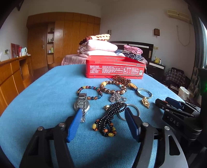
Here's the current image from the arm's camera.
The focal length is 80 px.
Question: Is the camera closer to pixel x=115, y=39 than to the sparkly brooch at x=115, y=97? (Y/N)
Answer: N

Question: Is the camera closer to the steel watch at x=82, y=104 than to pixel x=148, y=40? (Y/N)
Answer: Y

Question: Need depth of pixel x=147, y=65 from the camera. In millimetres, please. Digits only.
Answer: 1969

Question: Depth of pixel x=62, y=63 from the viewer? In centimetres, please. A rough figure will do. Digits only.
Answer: 216

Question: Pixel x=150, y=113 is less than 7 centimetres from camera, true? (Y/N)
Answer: N

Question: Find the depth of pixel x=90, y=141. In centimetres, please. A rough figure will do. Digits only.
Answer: 9

